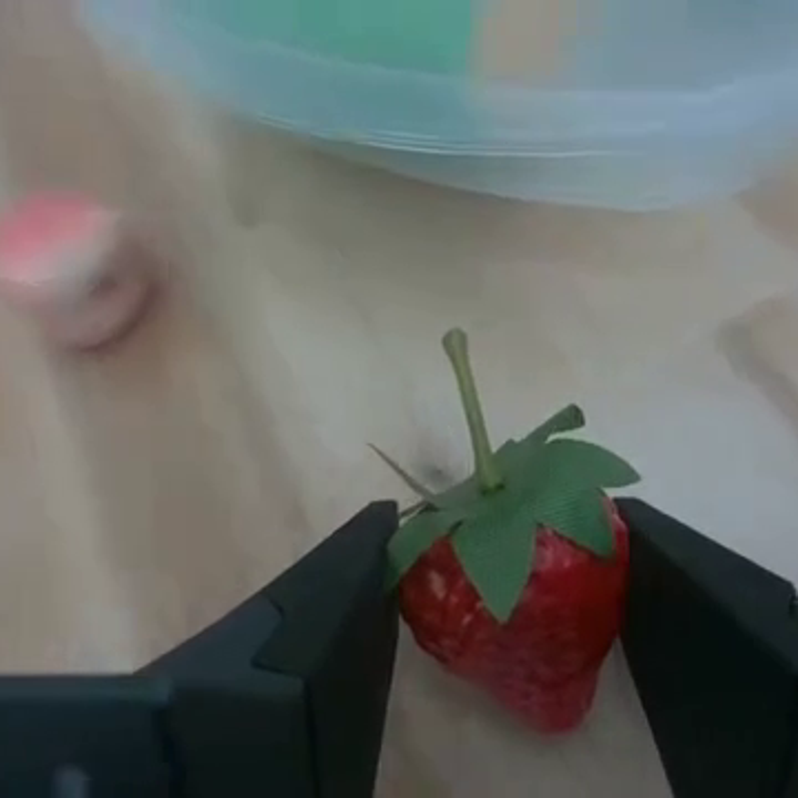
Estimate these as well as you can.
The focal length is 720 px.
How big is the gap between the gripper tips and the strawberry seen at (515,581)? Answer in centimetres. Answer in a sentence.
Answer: Distance is 2.1 cm.
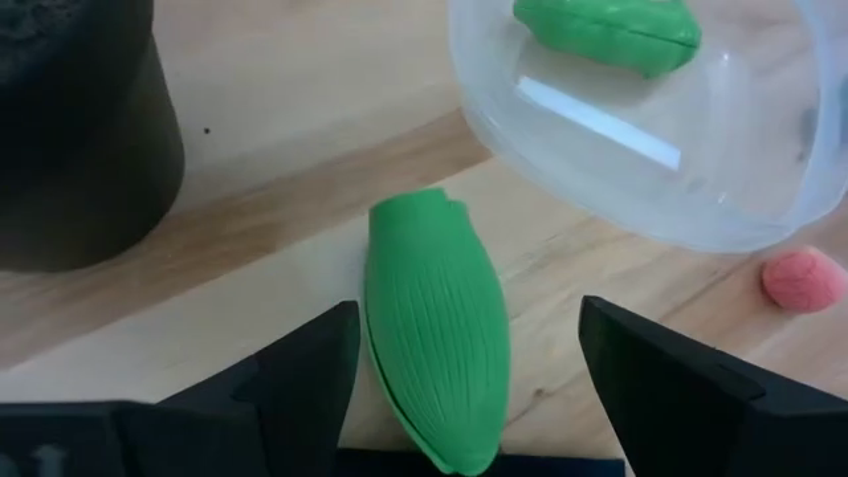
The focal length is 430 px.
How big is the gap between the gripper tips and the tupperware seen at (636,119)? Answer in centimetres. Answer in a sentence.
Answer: Distance is 16.1 cm.
